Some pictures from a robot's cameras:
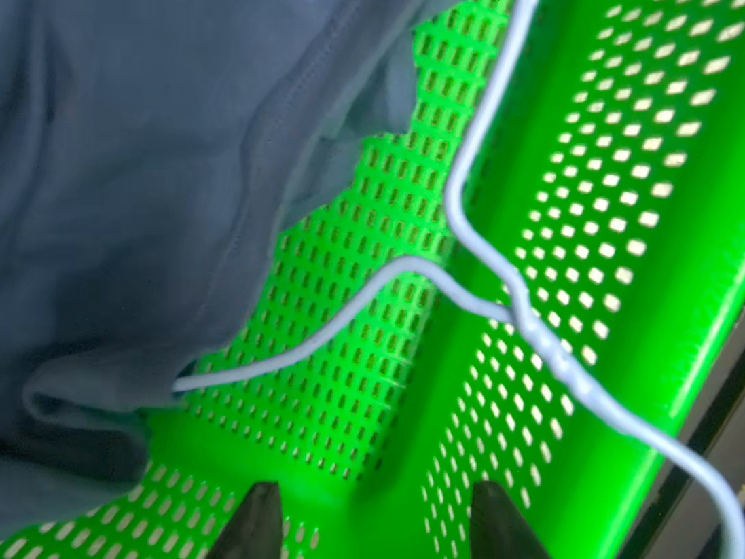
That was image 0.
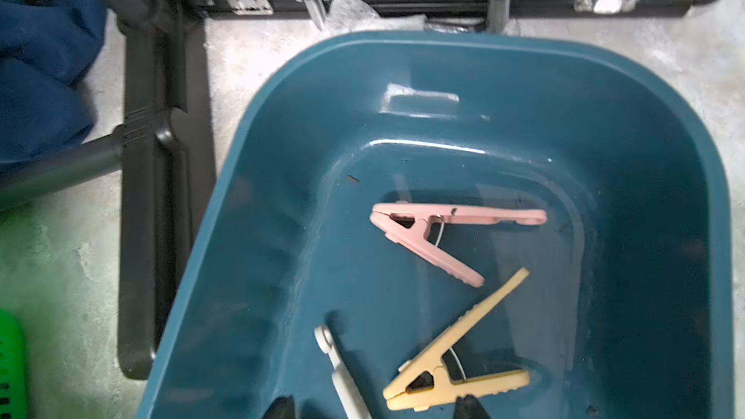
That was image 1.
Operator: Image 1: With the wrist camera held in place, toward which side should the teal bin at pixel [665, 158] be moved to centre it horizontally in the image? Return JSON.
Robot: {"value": "left"}
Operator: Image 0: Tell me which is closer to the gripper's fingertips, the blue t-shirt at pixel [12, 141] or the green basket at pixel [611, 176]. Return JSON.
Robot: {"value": "green basket"}
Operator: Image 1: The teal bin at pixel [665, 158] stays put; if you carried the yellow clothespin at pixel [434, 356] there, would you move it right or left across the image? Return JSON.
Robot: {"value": "right"}
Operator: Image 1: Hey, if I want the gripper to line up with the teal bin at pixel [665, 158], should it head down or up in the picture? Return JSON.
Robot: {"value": "up"}
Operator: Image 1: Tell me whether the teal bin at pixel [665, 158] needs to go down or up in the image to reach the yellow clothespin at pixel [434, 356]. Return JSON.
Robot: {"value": "down"}
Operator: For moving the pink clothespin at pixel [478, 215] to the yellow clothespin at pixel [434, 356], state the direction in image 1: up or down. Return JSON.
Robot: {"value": "down"}
